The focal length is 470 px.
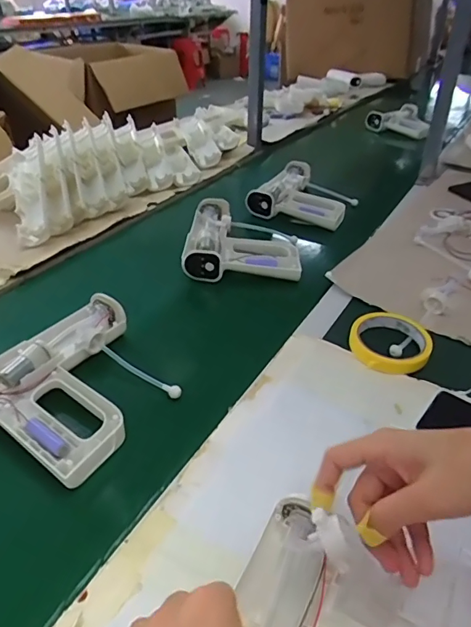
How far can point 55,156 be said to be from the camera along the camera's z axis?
2.847ft

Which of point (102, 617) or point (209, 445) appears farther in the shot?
point (209, 445)

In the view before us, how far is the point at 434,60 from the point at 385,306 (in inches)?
82.11

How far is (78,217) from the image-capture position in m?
0.881

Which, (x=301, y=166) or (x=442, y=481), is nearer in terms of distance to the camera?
(x=442, y=481)

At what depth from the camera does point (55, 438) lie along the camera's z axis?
0.451 meters

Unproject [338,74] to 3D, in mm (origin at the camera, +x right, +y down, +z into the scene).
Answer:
(417, -970, 1929)

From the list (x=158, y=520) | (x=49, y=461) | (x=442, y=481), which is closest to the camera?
(x=442, y=481)

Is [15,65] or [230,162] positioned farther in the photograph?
[15,65]

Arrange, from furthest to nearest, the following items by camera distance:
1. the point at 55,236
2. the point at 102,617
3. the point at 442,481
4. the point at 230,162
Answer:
the point at 230,162 > the point at 55,236 > the point at 102,617 > the point at 442,481

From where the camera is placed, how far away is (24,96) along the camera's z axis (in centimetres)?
165.6

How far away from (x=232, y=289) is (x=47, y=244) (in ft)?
1.093

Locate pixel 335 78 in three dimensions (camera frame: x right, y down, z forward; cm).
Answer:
(40.8, -96.4, 194.7)

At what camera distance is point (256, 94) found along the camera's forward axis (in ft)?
4.320

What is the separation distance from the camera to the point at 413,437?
0.311 m

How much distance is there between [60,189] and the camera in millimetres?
849

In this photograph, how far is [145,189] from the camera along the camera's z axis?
1.007 metres

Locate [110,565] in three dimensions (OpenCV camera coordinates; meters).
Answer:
(-0.095, 0.192, 0.361)

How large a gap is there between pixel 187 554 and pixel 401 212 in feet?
2.325

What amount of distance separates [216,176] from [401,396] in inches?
29.38

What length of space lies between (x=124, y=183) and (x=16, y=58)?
97.0 centimetres

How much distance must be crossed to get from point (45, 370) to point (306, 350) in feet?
0.985

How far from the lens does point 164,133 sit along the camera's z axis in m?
1.210
